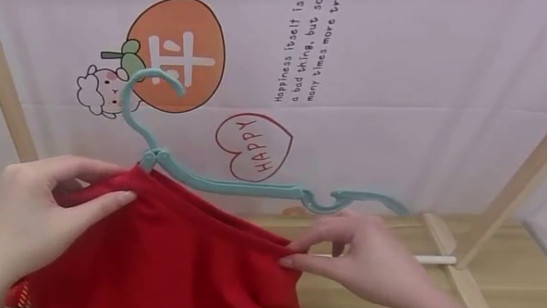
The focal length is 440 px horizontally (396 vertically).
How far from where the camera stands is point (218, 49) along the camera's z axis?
22.54 inches

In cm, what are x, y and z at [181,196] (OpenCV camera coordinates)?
(-7.7, 3.9, 37.5)

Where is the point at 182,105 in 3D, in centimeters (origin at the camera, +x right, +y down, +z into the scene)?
(-12.2, -7.5, 61.4)

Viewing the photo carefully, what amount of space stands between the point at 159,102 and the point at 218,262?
29.3 cm

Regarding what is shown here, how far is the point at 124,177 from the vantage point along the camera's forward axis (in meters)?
0.34

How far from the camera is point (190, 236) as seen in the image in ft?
1.27

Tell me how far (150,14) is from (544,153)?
479 millimetres

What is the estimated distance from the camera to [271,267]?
1.451 ft

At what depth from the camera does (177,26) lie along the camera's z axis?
1.781ft

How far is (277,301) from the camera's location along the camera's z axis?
0.46 m

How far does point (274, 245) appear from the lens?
17.48 inches

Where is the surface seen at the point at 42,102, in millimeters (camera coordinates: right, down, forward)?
(-313, -85, 573)

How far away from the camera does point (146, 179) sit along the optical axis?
34.9cm

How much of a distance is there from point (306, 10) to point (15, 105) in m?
0.35

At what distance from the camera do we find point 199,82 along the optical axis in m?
0.59
